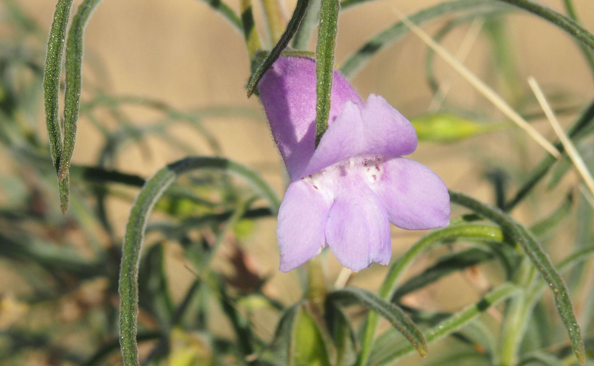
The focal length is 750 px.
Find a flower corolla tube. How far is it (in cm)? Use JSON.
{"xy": [345, 170], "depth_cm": 7.9}
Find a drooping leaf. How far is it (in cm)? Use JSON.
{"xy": [383, 312], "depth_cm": 8.3}
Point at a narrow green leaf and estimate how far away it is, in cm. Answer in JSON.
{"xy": [443, 269], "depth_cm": 10.3}
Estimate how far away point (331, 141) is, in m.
0.068
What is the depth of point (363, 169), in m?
0.079
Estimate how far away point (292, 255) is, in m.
0.070
